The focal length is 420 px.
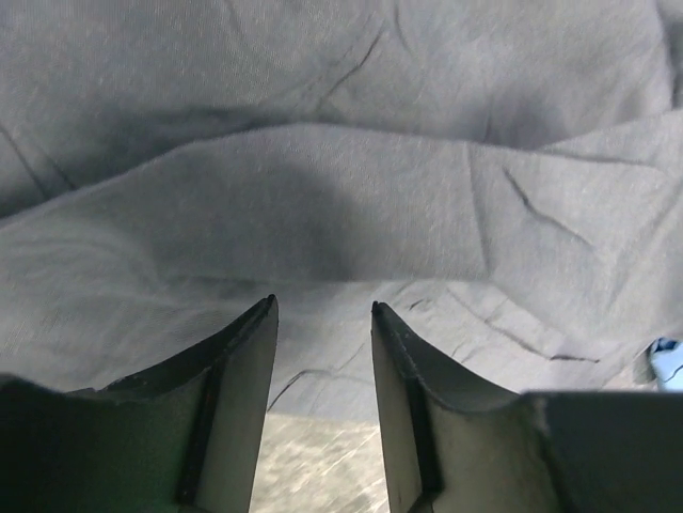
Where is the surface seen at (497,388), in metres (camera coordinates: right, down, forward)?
(0.029, 0.024, 0.076)

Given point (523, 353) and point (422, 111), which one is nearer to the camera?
point (422, 111)

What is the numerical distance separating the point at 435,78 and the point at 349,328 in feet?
0.386

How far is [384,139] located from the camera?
0.159 m

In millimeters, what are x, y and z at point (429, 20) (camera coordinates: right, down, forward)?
(31, -82, 142)

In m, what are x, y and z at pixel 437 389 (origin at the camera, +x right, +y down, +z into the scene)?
(0.017, 0.023, 0.073)

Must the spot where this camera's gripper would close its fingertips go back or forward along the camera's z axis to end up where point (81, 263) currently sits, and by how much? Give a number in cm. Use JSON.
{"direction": "back", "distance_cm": 3.3}

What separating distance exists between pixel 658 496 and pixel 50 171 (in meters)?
0.135

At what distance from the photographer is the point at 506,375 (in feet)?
1.078

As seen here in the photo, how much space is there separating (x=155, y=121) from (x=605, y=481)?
0.122m

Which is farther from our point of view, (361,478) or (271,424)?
(361,478)

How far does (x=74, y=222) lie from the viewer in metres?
0.108

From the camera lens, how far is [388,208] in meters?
0.173

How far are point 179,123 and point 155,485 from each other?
9.3cm

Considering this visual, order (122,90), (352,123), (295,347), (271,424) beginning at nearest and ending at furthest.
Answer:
(122,90)
(352,123)
(295,347)
(271,424)

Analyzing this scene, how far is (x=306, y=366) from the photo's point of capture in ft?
0.691

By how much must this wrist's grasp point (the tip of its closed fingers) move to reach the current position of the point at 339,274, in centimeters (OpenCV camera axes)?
(0.6, -1.1, 2.7)

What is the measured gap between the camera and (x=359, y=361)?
0.227 m

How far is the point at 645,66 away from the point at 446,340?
185 millimetres

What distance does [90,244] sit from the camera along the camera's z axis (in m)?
0.114

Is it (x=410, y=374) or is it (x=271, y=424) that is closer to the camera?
(x=410, y=374)

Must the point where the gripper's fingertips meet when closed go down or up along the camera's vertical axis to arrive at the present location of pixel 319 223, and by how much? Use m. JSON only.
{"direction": "up", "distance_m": 0.031}

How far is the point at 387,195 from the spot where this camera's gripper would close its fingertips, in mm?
55

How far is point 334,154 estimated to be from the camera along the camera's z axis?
0.143 meters

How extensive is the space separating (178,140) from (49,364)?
8.2cm

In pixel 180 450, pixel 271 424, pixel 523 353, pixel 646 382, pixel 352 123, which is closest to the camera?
pixel 180 450

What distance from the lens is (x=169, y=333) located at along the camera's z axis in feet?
0.481
